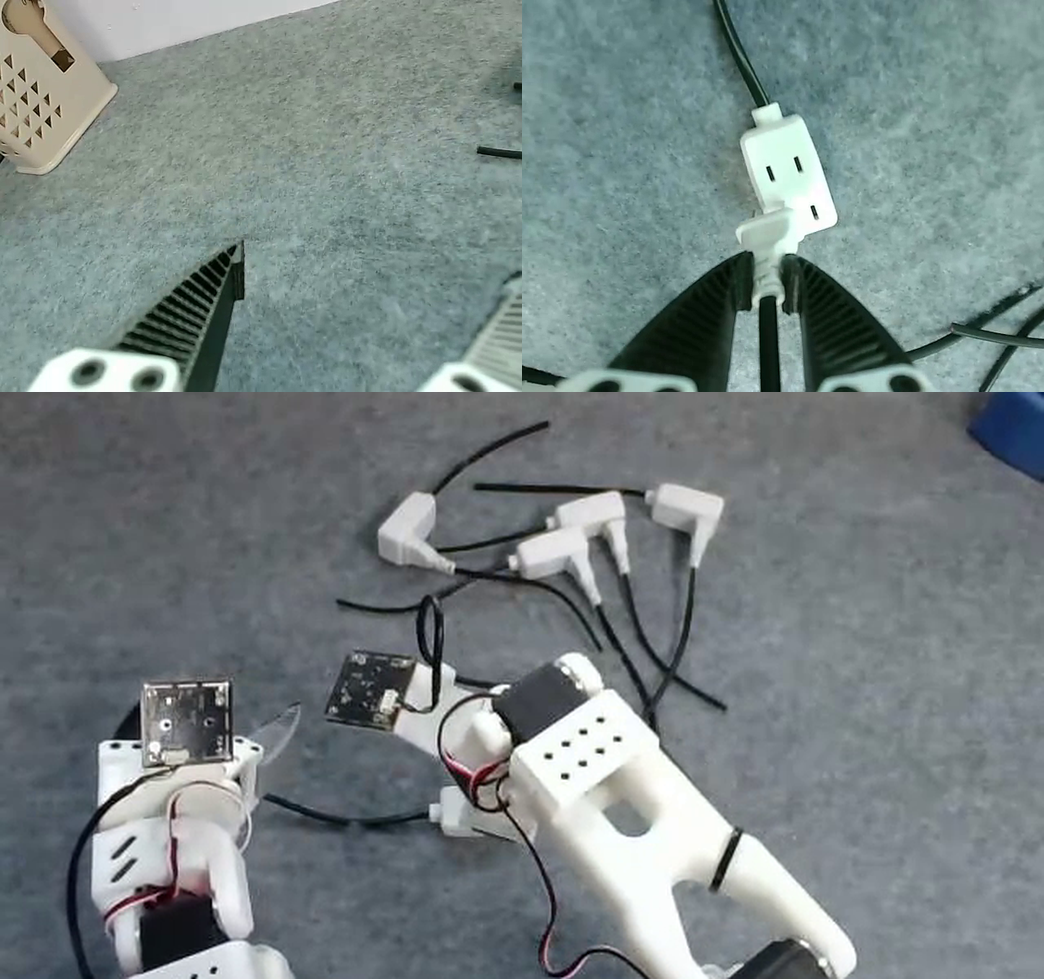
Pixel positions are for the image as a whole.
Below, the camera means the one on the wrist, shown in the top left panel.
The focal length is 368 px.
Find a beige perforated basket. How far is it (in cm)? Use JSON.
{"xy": [42, 82], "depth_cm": 36.6}
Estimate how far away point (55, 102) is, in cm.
37.9
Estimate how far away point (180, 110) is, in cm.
36.0
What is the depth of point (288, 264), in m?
0.209
